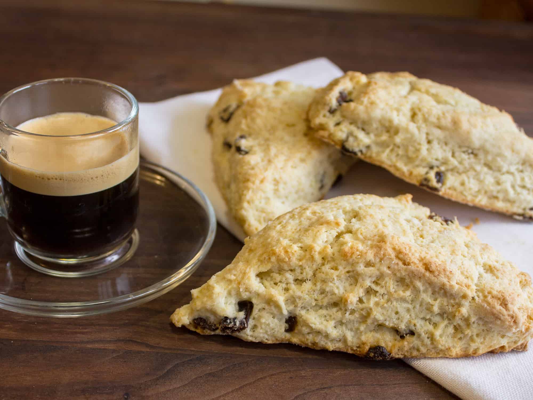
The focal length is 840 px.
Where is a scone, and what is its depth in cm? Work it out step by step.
Location: (268, 151)
Edges: (248, 80), (285, 211)
Size in the image = √((285 - 248)² + (211 - 80)²) = 136 px
True size ≈ 6.8 cm
Depth = focal length × true size / size in the image = 840 × 6.8 / 136 = 42.0 cm
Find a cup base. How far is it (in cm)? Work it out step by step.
Location: (80, 263)
Edges: (24, 263), (134, 252)
Size in the image = √((134 - 24)² + (263 - 252)²) = 111 px
True size ≈ 4.9 cm
Depth = focal length × true size / size in the image = 840 × 4.9 / 111 = 37.1 cm
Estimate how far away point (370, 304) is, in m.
0.334
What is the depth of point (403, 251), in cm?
33.3
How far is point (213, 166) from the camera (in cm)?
44.0
